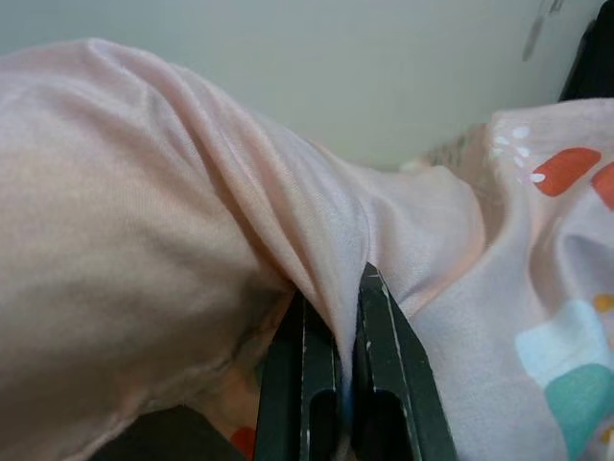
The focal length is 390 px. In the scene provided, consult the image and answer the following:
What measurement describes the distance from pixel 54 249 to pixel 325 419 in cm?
5.4

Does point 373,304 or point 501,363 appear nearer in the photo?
point 373,304

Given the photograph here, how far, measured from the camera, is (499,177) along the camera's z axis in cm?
15.5

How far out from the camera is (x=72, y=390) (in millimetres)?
77

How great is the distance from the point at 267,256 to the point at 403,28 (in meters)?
0.90

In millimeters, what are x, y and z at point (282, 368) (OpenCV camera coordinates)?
(-5, 25, 69)

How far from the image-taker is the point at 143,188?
0.08 m

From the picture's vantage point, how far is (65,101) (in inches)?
2.95

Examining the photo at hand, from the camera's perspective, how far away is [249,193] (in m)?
0.08

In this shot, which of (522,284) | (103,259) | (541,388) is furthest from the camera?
(522,284)

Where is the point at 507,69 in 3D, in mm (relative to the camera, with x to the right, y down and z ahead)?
(487, -390, 971)

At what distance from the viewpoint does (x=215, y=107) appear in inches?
3.28

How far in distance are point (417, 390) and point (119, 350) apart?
2.24 inches

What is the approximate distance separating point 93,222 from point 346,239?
4.8cm

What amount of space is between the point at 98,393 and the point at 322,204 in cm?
6.2

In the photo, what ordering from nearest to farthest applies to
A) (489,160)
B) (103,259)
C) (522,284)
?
(103,259) < (522,284) < (489,160)

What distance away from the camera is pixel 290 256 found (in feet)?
0.25

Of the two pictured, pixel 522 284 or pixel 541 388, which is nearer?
pixel 541 388

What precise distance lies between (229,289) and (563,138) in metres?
0.16

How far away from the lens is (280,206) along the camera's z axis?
79mm

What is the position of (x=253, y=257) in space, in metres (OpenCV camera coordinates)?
(-0.012, 0.006, 0.084)

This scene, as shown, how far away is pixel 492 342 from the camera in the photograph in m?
0.11
